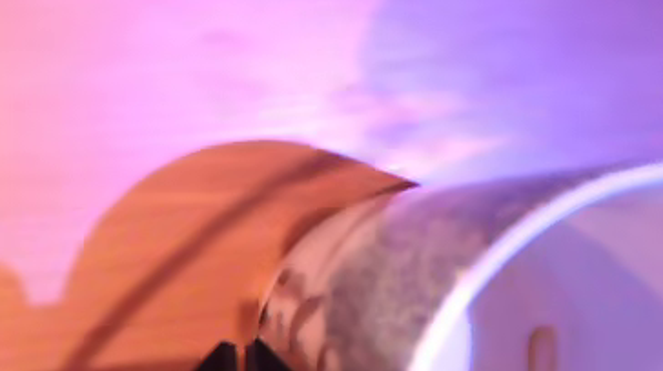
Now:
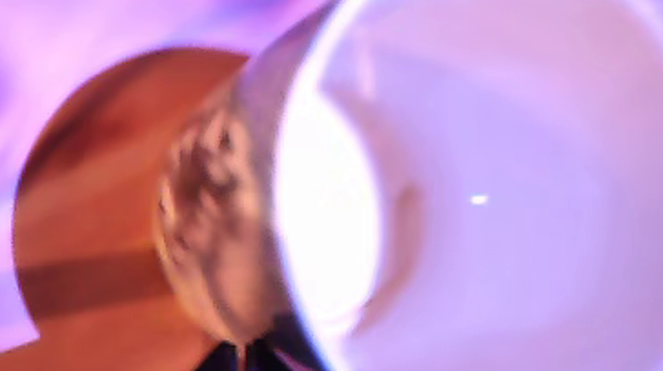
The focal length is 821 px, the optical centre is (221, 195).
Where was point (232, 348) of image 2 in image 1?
on the gripper
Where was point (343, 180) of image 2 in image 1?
out of view
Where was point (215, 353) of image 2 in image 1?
on the gripper
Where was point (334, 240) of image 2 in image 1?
out of view
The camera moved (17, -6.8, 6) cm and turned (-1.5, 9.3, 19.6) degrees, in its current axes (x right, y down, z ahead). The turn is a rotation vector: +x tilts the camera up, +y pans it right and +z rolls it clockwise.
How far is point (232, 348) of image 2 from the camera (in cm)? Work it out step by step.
Match in image 1: it moves with the camera, so can't triangulate
Estimated depth ≈ 12.8 cm
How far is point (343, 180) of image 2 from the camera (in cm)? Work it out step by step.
Match in image 1: out of view, so can't triangulate
Estimated depth ≈ 19.0 cm
